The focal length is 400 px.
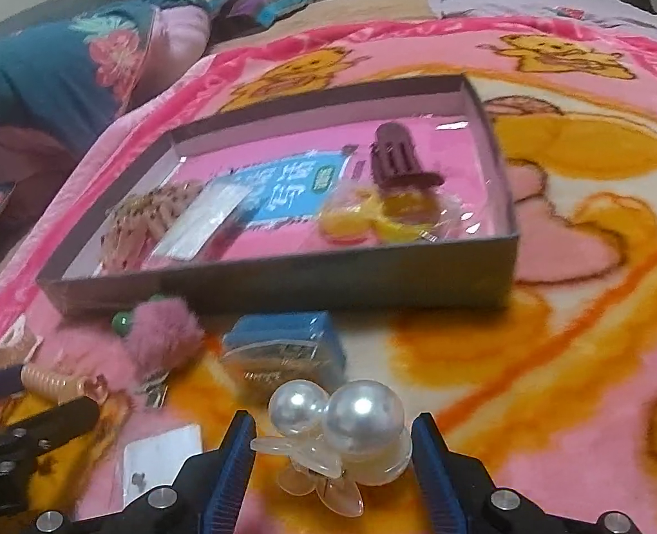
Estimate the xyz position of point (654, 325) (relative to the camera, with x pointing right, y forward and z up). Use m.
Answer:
(0.149, 0.133, -0.020)

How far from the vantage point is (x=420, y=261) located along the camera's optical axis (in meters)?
0.154

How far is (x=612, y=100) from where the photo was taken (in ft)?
0.973

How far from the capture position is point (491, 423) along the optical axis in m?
0.126

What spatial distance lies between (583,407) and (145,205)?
294mm

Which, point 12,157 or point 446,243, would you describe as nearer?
point 446,243

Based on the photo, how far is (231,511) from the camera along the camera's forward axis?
0.262 ft

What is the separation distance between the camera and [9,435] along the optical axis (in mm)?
113

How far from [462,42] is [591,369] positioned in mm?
528

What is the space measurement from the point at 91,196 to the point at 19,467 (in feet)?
1.388

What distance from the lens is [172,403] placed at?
0.166 m

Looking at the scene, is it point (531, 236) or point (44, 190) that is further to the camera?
point (44, 190)

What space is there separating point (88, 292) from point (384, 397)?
199mm

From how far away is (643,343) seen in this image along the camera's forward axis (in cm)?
13.0

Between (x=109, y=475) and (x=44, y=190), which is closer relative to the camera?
(x=109, y=475)

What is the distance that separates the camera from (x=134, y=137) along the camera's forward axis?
53.2 cm

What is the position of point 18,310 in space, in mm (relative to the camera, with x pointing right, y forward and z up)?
(-302, 296, -29)

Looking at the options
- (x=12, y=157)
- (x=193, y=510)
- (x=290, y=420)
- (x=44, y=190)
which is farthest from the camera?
(x=44, y=190)

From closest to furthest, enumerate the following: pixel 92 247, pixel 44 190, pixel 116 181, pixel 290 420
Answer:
pixel 290 420 < pixel 92 247 < pixel 116 181 < pixel 44 190

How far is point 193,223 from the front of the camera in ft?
0.792

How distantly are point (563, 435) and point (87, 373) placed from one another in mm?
248

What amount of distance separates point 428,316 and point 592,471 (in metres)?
0.097

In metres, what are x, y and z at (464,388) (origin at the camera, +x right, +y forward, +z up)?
(0.053, 0.140, -0.046)
